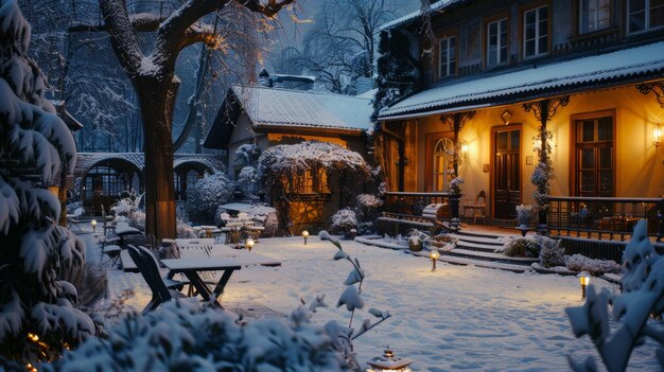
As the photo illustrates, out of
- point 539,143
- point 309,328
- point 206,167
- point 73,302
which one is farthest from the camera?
point 206,167

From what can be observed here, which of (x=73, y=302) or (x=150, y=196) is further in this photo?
(x=150, y=196)

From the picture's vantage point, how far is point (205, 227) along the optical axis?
1689cm

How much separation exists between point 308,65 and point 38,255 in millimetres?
34250

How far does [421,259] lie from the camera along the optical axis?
14.2 metres

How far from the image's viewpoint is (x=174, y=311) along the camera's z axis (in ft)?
7.27

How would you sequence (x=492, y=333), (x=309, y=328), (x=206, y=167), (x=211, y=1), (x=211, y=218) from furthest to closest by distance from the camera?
(x=206, y=167) → (x=211, y=218) → (x=211, y=1) → (x=492, y=333) → (x=309, y=328)

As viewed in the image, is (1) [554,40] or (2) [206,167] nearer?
(1) [554,40]

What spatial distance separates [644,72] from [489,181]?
618 cm

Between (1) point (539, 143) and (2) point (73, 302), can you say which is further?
(1) point (539, 143)

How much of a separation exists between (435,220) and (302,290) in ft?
22.7

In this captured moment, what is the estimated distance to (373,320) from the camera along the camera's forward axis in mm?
7750

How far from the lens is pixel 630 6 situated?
13.7 meters

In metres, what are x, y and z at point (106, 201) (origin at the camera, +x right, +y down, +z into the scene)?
(-11.81, 0.83, 29.05)

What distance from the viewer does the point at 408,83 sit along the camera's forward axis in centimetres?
2009

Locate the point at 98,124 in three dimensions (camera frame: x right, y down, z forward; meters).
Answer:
(-12.71, -3.34, 30.12)

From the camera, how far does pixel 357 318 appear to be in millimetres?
7629

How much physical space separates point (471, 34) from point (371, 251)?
7969mm

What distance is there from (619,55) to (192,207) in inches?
657

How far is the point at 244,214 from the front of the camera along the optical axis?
17953mm

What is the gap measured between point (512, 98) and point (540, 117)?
1.08 meters

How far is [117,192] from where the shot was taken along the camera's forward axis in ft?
114

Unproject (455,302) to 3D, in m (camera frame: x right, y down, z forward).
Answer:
(1.97, 1.86, 8.82)
